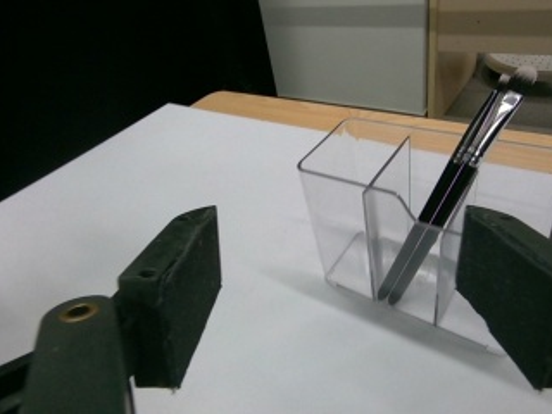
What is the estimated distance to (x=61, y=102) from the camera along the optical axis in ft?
4.044

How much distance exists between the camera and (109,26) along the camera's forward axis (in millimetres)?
1284

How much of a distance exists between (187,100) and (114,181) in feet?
3.974

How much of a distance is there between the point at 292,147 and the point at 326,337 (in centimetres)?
24.2

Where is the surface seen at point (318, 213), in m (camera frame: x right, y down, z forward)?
(0.026, 0.004, 0.225)

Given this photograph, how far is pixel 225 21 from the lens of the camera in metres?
1.429

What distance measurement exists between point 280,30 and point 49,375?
1743mm

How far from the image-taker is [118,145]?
0.530 m

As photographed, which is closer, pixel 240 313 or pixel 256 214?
pixel 240 313

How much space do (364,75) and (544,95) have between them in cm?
74.9

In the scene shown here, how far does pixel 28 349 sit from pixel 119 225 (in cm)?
13.2

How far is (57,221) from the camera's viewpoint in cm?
41.3

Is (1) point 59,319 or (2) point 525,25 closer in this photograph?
(1) point 59,319

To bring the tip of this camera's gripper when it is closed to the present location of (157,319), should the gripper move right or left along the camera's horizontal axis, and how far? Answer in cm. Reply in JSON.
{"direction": "left", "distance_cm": 3.9}

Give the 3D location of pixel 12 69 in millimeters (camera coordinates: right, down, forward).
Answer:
(-738, -387, 1112)

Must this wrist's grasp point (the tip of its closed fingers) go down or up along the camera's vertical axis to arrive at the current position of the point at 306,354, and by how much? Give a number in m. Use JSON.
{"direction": "down", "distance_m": 0.083}

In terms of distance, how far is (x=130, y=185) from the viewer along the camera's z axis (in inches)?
17.34

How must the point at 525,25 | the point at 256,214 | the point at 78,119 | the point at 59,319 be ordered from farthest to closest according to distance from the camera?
the point at 78,119 > the point at 525,25 > the point at 256,214 > the point at 59,319

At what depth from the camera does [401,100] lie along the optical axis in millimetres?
1468

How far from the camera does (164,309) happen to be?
0.067m

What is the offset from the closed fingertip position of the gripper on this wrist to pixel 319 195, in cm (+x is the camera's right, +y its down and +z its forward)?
(0.7, -1.5, 10.1)

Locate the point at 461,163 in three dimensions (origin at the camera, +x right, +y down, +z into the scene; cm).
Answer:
(10.0, -2.4, 19.3)

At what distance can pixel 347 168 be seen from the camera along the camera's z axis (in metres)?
0.242

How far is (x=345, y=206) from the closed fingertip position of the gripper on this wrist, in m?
0.095

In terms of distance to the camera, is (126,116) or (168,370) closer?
(168,370)

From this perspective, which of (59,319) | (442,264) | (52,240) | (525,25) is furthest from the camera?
(525,25)

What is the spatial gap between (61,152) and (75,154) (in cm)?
4.3
